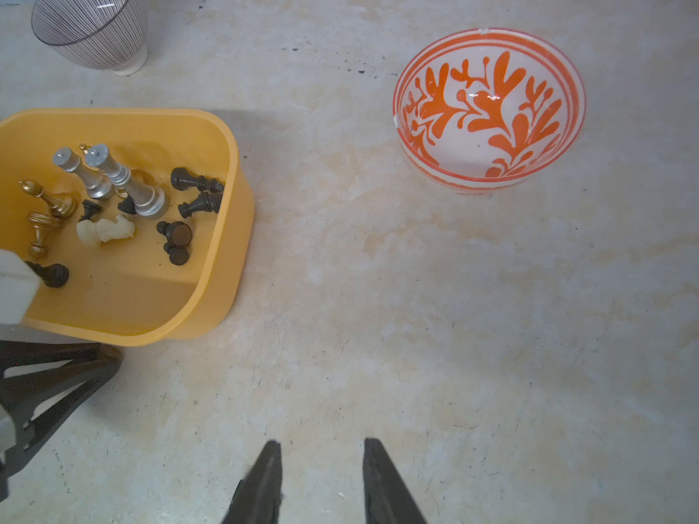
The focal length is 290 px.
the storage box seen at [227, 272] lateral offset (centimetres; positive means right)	-7.2
